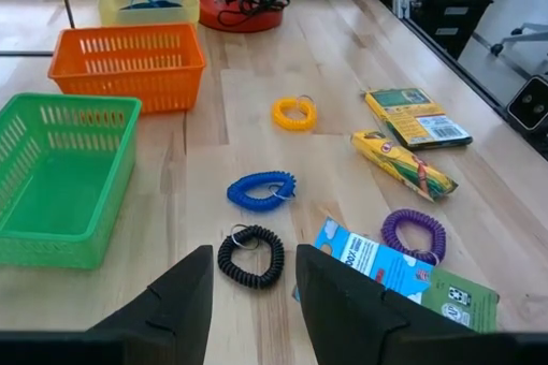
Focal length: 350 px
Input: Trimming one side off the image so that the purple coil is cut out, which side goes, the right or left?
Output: Right
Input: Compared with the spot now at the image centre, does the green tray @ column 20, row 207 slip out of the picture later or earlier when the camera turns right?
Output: Earlier
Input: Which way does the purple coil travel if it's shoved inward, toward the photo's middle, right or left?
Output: Left
